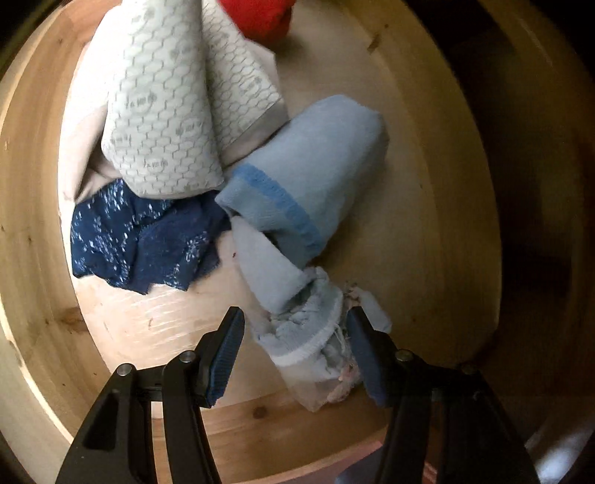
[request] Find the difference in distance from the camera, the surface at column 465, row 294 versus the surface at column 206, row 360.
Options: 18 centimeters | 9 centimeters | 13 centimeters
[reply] 9 centimeters
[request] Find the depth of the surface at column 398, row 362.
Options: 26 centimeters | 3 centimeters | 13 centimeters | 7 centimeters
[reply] 7 centimeters
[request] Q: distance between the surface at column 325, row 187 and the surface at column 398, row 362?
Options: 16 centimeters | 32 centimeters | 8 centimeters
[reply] 8 centimeters
